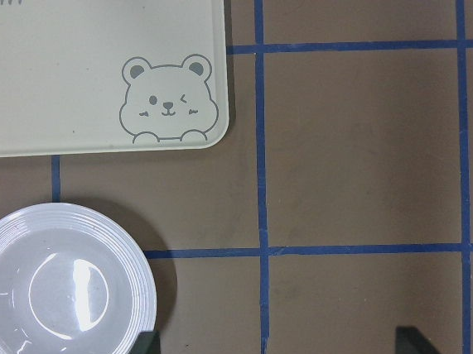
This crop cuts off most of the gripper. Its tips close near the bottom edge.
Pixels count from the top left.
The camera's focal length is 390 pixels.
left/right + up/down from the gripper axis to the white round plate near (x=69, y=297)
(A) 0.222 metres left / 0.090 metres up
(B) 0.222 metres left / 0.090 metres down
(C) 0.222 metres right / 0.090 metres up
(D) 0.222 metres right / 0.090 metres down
(B)
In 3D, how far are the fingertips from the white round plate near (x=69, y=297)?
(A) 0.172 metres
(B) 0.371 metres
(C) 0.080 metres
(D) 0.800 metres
(B)
